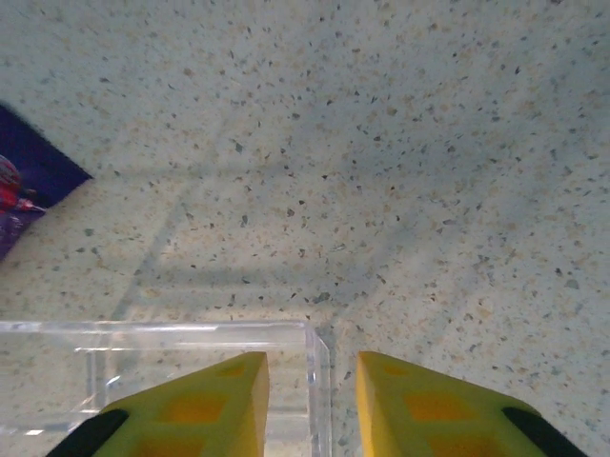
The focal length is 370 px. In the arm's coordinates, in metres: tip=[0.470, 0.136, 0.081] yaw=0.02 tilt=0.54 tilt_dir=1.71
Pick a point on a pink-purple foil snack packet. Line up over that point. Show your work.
Pink-purple foil snack packet: pixel (39, 176)
Going straight down, the gripper lands at: (322, 326)
Error right in the picture ≈ -0.120 m
Error up in the picture ≈ 0.064 m
Picture right, in the arm's axes = (cos(yaw), sin(yaw)) = (cos(0.02), sin(0.02)) = (1.000, 0.020)
Picture up, in the arm's axes = (-sin(yaw), cos(yaw)) = (-0.020, 1.000)
Move = error right × picture right + error up × picture up = -0.120 × (1.000, 0.020) + 0.064 × (-0.020, 1.000) = (-0.121, 0.062) m
New position = tip + move = (0.470, 0.136) + (-0.121, 0.062) = (0.349, 0.198) m
Length of the move = √((-0.121)² + 0.062²) = 0.136 m
Already lined up (within 0.02 m)? 0.136 ≥ 0.02, so no
